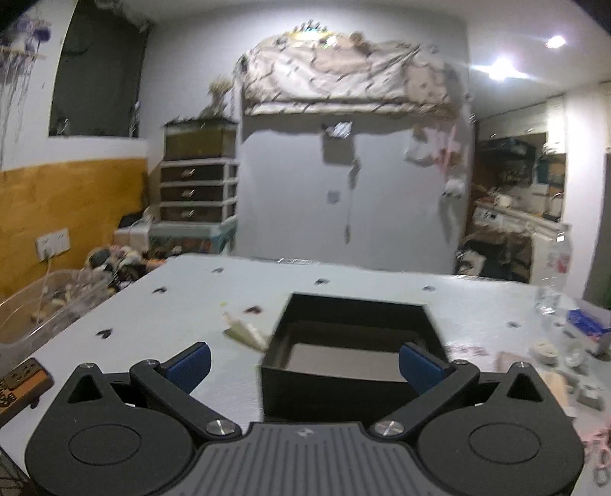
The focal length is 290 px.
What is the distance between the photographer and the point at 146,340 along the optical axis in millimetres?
379

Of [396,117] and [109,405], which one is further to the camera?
[396,117]

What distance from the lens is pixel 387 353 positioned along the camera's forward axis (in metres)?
0.38

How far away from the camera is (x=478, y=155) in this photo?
2880mm

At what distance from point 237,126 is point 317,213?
59.2cm

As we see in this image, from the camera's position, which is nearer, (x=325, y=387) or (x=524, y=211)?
(x=325, y=387)

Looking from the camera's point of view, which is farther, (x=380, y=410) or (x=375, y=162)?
(x=375, y=162)

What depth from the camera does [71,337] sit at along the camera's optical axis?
347mm

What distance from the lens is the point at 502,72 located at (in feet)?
4.17

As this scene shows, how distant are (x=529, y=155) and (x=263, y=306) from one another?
331.2 centimetres

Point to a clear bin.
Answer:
(34, 305)

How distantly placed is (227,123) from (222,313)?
3.342 feet

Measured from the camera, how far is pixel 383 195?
1.27 meters

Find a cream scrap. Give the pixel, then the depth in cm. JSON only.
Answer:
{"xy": [244, 332], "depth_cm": 41.8}

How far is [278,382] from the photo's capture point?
9.93 inches

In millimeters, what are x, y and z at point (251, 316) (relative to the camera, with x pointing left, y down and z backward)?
(91, 66, -477)

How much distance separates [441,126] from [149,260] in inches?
58.34

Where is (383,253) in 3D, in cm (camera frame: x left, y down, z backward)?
(-38.5, -11.9, -136.2)

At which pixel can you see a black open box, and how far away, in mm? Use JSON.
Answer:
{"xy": [355, 343], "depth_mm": 393}

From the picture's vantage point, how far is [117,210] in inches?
44.88
